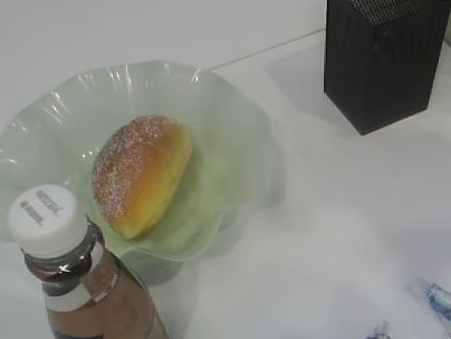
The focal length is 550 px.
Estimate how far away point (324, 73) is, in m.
0.515
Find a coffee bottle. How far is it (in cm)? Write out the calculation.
Pixel: (105, 325)
Opposite edges: (47, 310), (114, 257)
Apparent size = sqrt((114 - 47)^2 + (310 - 257)^2) = 85 px
Physical size: about 4.4 cm
Depth = focal length * physical size / apparent size = 550 * 4.4 / 85 = 28.5 cm
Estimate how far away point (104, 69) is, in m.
0.476
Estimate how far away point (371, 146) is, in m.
0.487
